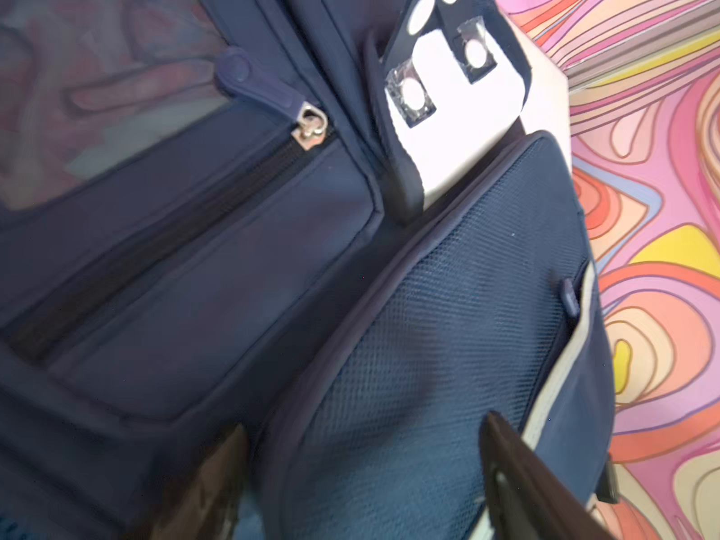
depth of the point at (546,472) = 71 mm
the point at (547,141) depth estimate = 198 mm
camera range to the point at (587,121) = 609 mm
the point at (501,28) camera range = 201 mm
3D dist the point at (587,121) to the point at (654,317) = 363 mm
3D dist the point at (501,28) to the point at (547,141) = 77 mm
farther of the point at (654,317) and the point at (507,88) = the point at (654,317)
